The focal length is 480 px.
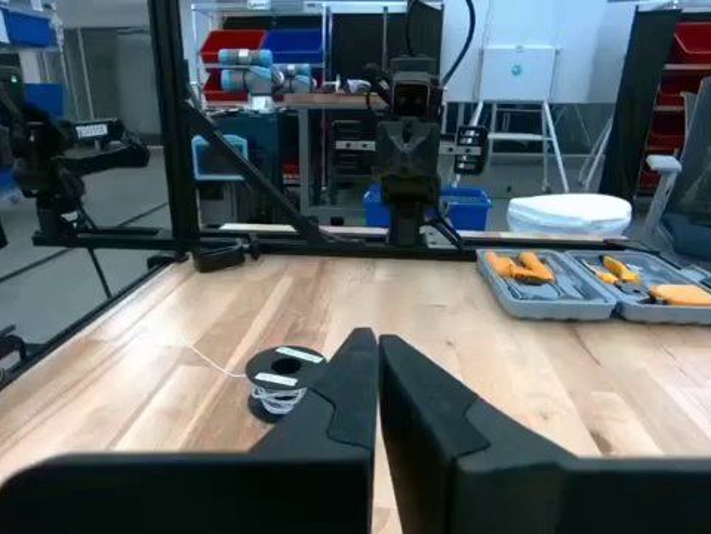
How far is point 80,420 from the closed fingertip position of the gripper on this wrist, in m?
0.36

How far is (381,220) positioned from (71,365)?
178.0cm

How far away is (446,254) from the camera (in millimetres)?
745

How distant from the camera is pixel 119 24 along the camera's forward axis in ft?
16.17

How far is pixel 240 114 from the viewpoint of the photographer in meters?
2.40

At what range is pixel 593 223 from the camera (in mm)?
1645

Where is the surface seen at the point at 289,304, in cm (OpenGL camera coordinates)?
(-8.1, -4.6, -58.5)

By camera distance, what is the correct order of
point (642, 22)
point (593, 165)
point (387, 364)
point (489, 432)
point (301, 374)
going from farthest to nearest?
point (593, 165)
point (642, 22)
point (301, 374)
point (387, 364)
point (489, 432)

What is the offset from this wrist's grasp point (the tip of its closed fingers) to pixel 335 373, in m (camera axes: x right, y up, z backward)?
(-0.009, 0.001, 0.029)

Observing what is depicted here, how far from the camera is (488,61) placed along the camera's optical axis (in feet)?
14.63

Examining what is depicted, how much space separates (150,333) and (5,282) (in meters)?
2.72

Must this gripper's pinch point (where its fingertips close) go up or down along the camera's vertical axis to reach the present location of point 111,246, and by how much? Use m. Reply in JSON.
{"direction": "up", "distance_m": 0.053}

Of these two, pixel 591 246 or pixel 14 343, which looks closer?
pixel 14 343

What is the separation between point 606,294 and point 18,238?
396.3 centimetres

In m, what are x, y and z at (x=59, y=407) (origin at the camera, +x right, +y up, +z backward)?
(-0.244, -0.115, -0.381)

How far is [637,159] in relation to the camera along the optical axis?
156.95 inches

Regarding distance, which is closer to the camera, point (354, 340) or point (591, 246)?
point (354, 340)

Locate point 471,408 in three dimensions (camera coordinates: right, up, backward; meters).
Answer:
(0.017, -0.020, -0.069)

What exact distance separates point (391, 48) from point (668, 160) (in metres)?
2.63

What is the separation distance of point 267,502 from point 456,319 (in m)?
0.54

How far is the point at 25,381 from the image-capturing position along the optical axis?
0.41 metres

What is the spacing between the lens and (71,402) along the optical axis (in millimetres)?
388

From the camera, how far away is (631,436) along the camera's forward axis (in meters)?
0.37

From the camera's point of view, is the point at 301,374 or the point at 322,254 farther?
the point at 322,254

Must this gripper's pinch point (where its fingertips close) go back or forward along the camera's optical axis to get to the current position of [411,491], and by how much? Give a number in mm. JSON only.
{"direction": "back", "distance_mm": 34}

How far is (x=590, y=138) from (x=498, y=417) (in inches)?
205.48

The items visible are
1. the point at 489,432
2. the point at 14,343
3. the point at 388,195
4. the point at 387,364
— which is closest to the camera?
the point at 489,432
